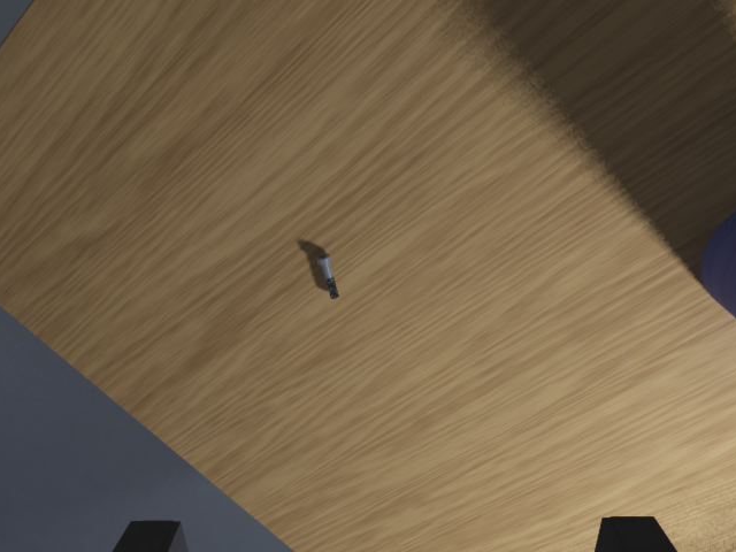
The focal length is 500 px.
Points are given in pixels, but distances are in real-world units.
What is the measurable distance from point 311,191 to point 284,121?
4.4cm

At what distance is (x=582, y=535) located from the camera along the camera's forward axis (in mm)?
413

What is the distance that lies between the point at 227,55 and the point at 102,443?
1.517 metres

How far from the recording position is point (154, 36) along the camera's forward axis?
11.11 inches

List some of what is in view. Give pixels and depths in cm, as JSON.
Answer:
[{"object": "bolt", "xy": [328, 274], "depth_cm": 32.6}]

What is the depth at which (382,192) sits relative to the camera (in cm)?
30.7

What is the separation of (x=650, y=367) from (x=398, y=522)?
0.240 meters

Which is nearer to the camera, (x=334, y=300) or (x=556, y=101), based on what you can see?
(x=556, y=101)

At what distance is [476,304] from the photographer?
333 millimetres

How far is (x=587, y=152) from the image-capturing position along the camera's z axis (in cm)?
28.5

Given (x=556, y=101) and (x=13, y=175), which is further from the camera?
(x=13, y=175)

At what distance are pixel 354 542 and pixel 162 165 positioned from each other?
352 mm

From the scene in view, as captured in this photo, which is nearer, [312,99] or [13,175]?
[312,99]

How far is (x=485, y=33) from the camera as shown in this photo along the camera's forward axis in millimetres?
265

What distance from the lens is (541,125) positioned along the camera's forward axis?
0.282 metres

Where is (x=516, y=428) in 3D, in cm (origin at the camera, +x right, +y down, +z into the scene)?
(11.2, 11.4, 37.3)

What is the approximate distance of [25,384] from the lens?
4.629 feet

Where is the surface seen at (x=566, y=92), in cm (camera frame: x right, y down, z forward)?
(10.9, -10.1, 27.3)
